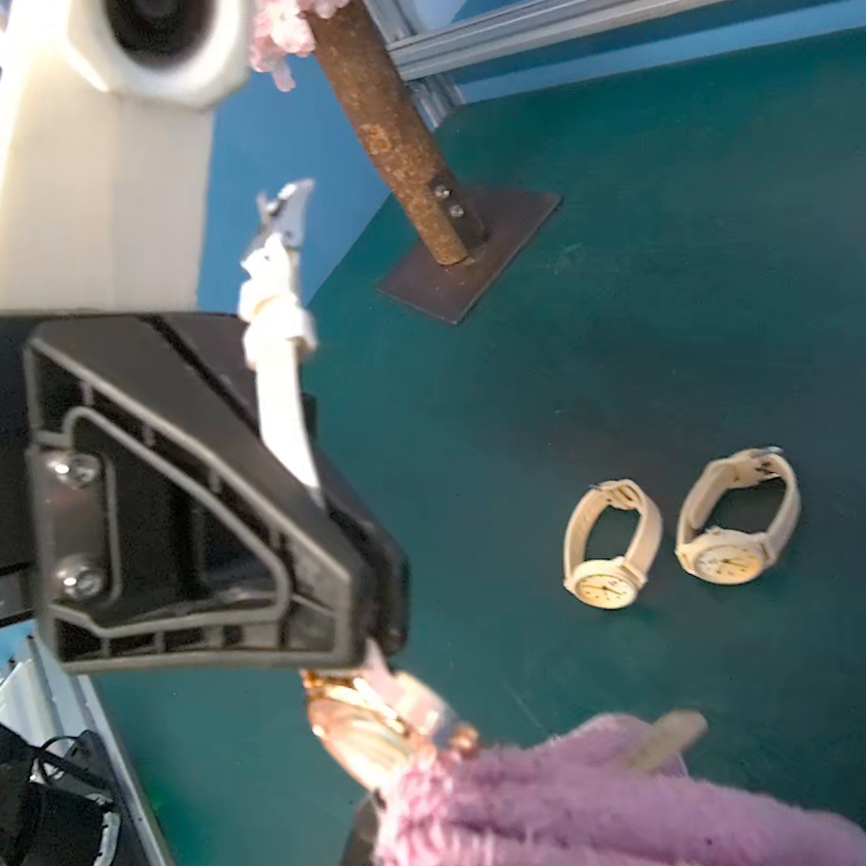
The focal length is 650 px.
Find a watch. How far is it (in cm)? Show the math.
Pixel: (605, 581)
Endpoints: (590, 605), (631, 480)
Apparent span = √((631 − 590)² + (605 − 480)²) = 132 px
Real span ≈ 7.2 cm
Distance from the camera = focal length × real span / apparent span = 650 × 7.2 / 132 = 35.5 cm
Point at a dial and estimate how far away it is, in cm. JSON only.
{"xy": [726, 562], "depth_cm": 31.1}
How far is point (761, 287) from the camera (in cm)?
40.7
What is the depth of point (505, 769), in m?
0.093
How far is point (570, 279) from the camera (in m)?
0.517
